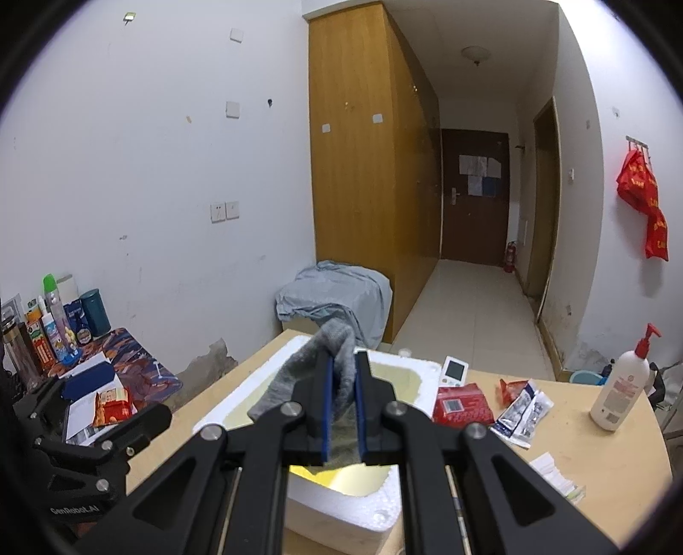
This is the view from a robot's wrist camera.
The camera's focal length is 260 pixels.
distance from the grey sock near (336, 355) to the surface at (233, 229), in mm?
=> 1257 mm
Which one is deeper in the image, the surface at (293, 499) or the surface at (220, 220)?
=> The surface at (220, 220)
I'd like the distance from the camera to the grey sock near (336, 355). Give it in mm.
=> 111 mm
Looking at this photo, what's the depth of the surface at (478, 309), in mm?
=> 2296 mm
